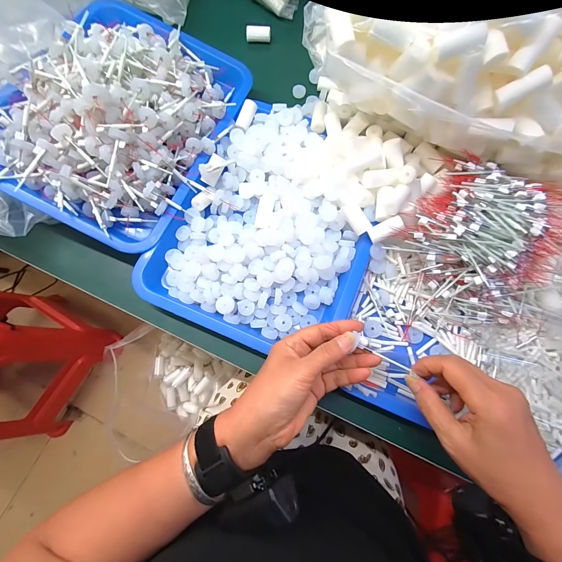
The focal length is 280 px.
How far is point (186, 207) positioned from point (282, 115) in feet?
0.61

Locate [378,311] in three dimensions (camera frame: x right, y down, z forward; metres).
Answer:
(0.120, 0.038, 0.343)

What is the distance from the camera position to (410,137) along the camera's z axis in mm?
371

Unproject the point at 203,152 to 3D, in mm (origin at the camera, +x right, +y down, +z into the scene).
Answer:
(-105, -173, 379)

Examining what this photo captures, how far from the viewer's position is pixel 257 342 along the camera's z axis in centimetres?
33.3

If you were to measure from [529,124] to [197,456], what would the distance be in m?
0.45

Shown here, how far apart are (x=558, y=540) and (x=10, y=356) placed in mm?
1018

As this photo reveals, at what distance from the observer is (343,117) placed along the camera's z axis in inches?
15.26

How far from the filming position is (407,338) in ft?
1.11

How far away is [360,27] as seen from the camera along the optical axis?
0.26 metres

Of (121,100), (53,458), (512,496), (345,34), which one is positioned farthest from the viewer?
(53,458)

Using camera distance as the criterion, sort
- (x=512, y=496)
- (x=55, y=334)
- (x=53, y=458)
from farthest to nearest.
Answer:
1. (x=53, y=458)
2. (x=55, y=334)
3. (x=512, y=496)

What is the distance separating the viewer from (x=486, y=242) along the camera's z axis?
0.30 meters

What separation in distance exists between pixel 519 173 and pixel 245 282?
14.04 inches

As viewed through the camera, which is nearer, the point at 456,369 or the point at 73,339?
the point at 456,369

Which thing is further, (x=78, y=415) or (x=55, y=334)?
(x=78, y=415)

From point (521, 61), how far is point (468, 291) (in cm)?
22.5

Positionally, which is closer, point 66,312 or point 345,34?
point 345,34

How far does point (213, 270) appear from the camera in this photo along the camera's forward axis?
348 mm

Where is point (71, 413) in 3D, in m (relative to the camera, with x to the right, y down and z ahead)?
(-0.751, 0.475, 1.003)

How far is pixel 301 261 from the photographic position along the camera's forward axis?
350 millimetres

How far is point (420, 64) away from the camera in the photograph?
0.864 feet

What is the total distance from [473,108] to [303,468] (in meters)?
0.46
